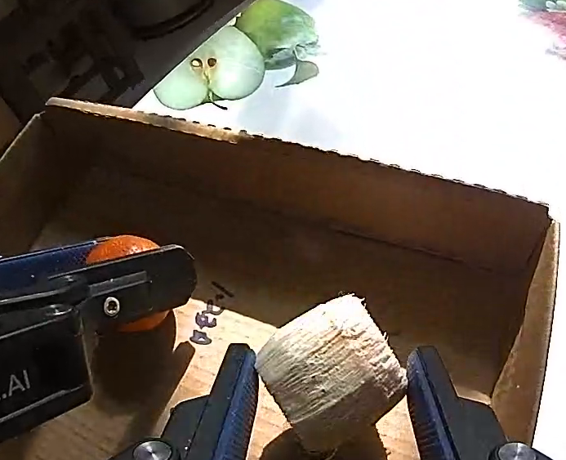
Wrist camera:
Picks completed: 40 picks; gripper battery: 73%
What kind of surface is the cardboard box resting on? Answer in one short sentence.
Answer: The box is resting on a white surface printed with fruit.
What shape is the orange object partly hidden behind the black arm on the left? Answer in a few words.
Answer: Round, like a ball
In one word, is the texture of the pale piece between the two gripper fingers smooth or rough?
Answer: Rough
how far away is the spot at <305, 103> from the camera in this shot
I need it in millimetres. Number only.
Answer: 227
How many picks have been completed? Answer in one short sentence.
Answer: 40 picks have been completed.
